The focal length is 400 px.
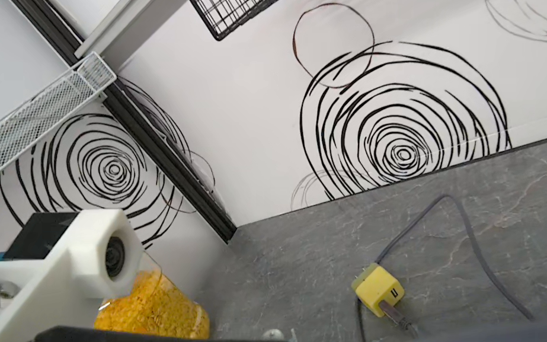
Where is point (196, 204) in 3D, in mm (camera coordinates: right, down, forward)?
(-162, 69, 854)

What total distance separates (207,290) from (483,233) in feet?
1.583

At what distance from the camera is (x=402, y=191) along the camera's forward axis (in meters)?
0.572

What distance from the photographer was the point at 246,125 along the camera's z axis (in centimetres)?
73.3

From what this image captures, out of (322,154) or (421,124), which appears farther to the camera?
(322,154)

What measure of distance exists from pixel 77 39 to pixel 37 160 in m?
0.217

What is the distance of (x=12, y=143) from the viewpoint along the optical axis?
59.1 cm

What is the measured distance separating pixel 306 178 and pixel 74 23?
48.7cm

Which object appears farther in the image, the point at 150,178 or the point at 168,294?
the point at 150,178

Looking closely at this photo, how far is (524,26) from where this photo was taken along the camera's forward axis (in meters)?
0.448

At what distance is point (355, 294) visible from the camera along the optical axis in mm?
474

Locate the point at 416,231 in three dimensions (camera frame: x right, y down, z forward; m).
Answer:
(0.182, 0.072, 0.489)

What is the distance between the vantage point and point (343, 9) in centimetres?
53.4

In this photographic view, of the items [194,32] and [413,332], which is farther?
[194,32]

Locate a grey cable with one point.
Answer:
(538, 335)

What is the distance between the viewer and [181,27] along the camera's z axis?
2.191 feet

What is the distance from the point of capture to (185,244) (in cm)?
81.9

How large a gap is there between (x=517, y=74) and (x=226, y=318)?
515 millimetres
